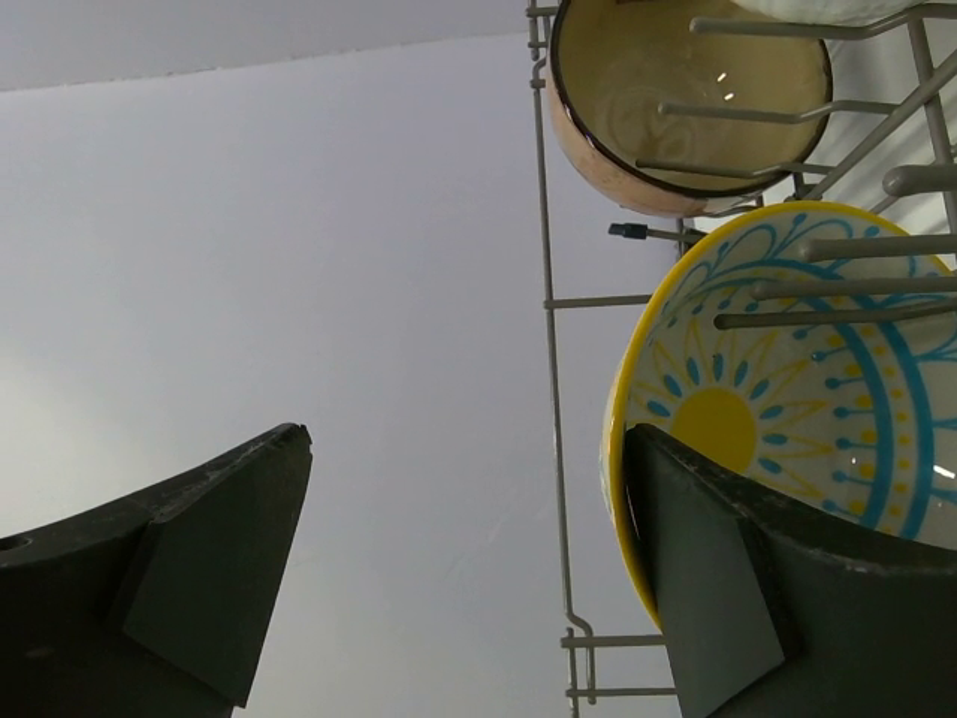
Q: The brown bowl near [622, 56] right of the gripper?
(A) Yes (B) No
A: A
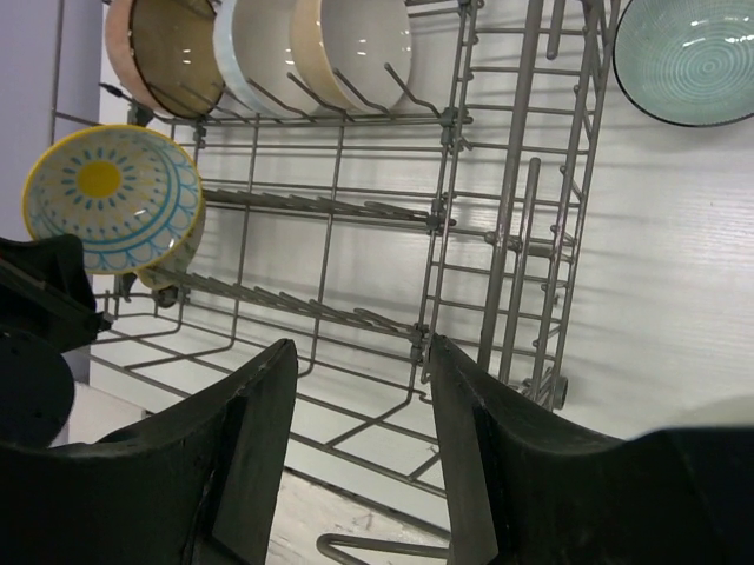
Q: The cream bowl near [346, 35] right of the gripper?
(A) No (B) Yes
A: A
